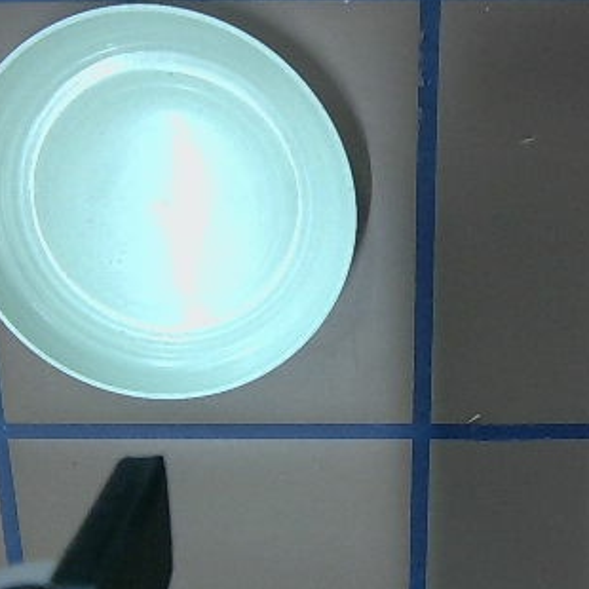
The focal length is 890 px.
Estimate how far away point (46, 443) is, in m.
0.501
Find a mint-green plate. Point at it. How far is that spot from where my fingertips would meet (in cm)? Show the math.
Where the fingertips would meet: at (434, 470), depth ~ 15.9 cm
Mint-green plate: at (154, 194), depth ~ 45.1 cm
Forward = object depth - fingertip depth = 45.1 - 15.9 = 29.2 cm
Right of the fingertips ~ -12.1 cm
Down from the fingertips ~ -6.9 cm
Distance = sqrt(forward**2 + right**2 + down**2) = sqrt(29.2**2 + (-12.1)**2 + (-6.9)**2) = 32.4 cm
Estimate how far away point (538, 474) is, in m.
0.503
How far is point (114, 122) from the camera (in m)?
0.440
